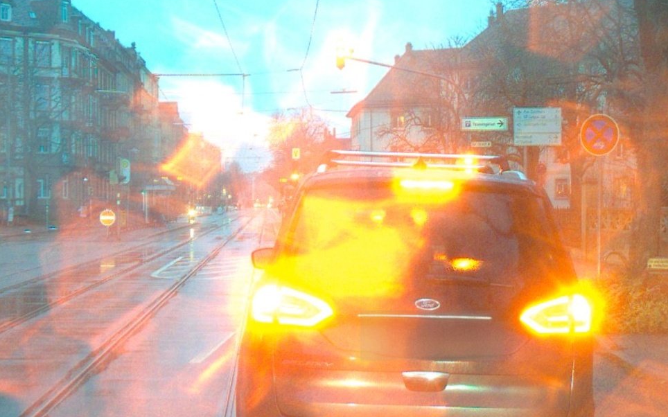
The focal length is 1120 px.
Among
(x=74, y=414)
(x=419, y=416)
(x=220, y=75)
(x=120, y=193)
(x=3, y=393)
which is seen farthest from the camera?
(x=120, y=193)

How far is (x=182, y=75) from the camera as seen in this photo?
47.4 metres

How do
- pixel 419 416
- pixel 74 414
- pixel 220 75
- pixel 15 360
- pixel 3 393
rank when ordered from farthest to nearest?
1. pixel 220 75
2. pixel 15 360
3. pixel 3 393
4. pixel 74 414
5. pixel 419 416

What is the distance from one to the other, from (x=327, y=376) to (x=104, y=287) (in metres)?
42.8

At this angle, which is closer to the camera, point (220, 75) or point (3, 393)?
point (3, 393)

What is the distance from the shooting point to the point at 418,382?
513cm

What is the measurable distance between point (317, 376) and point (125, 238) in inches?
1685

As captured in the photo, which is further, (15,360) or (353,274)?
(15,360)

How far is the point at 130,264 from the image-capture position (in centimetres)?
4719

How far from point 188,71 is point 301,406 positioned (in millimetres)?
43275

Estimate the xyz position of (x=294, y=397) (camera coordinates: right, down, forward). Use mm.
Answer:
(-181, 838, 5199)

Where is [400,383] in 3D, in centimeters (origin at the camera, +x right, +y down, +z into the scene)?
(31, 77, 517)

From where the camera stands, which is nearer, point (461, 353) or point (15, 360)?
point (461, 353)

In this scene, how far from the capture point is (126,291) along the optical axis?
47015 mm

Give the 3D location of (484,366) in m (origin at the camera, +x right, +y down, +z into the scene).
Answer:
(0.69, 0.69, 5.12)

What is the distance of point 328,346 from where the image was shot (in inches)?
202

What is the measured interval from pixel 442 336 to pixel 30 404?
4.80 metres

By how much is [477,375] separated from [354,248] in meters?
0.79

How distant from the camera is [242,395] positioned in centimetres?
509

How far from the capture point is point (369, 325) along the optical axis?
5.20 m

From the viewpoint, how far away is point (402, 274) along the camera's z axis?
5.21 metres

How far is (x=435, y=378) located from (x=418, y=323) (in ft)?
0.82

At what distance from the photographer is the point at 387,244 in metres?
5.21
